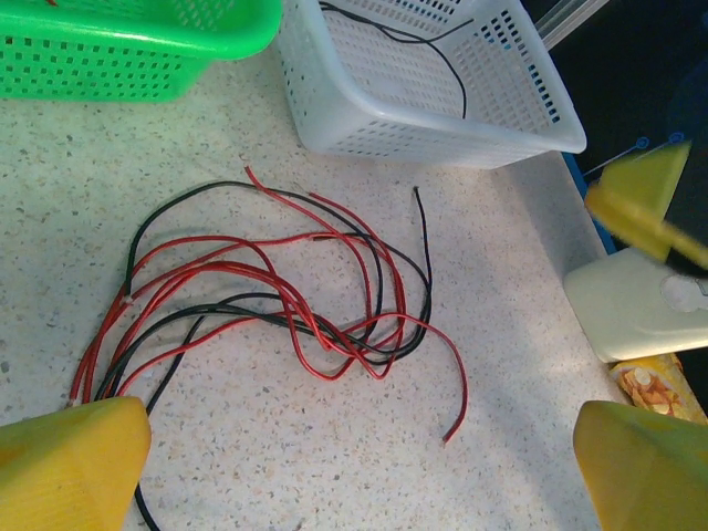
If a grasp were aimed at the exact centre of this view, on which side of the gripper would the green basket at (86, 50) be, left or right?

left

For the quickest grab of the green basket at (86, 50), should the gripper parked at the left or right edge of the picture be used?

left

